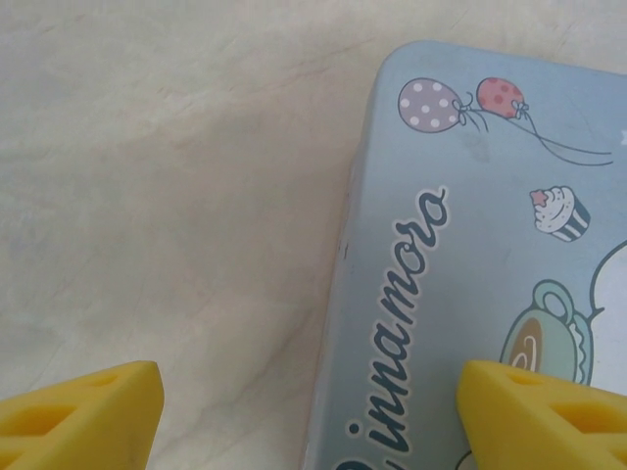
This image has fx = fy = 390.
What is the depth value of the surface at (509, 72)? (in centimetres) 10.9 centimetres
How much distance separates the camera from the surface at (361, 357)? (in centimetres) 9.2 centimetres
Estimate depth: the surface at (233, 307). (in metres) 0.167 metres
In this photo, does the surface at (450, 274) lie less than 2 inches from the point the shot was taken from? No
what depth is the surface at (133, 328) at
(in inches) 6.5 inches
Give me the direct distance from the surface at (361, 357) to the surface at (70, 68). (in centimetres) 18.8 centimetres
